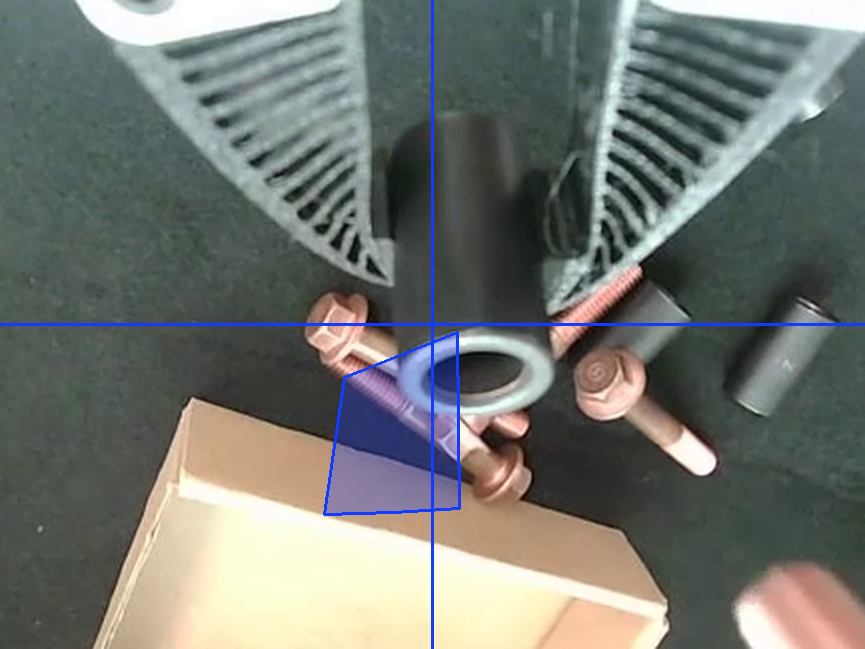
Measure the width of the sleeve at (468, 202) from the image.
1.9cm
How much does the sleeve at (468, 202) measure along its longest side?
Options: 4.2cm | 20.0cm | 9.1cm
4.2cm
